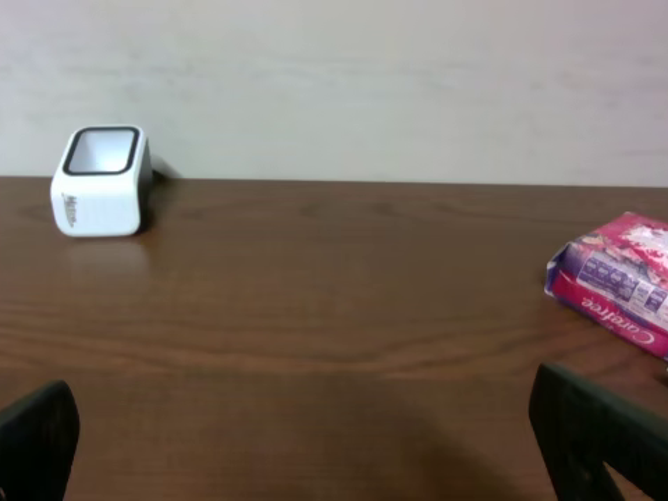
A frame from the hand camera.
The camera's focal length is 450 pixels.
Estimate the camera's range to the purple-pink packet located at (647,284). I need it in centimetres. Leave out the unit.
35.1
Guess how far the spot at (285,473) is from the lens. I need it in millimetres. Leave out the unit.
255
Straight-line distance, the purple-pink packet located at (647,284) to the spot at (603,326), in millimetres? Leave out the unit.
51
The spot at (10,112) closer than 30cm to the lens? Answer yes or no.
no
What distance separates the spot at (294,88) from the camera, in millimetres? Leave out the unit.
547
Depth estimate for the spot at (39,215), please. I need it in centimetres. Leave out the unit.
49.5
